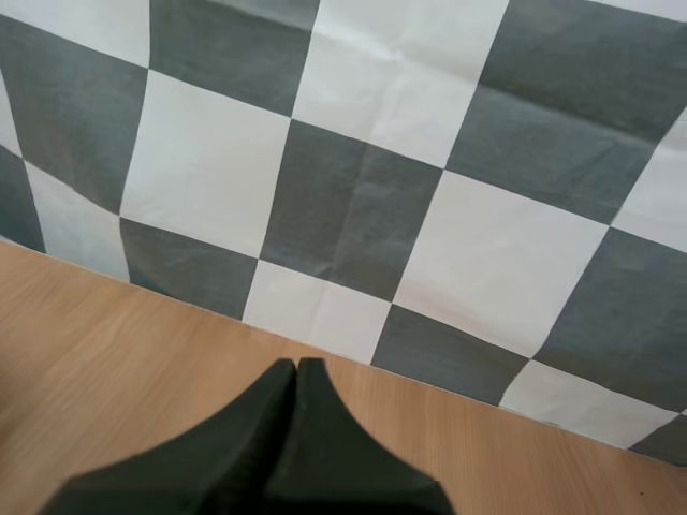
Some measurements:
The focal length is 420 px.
(1) What distance separates the spot at (653, 238) from the camera? (in mm)
Solution: Estimated at 350 mm.
(2) How far back is the spot at (438, 261) relative to the spot at (474, 106), as seen by the camera? (in mm)
Solution: Just about 69 mm.
(3) am i right that the spot at (26, 431) is further from camera than the spot at (530, 381)
Solution: no
(4) Distance from the spot at (530, 162) to the spot at (653, 238)? (in mm)
Solution: Estimated: 122 mm.
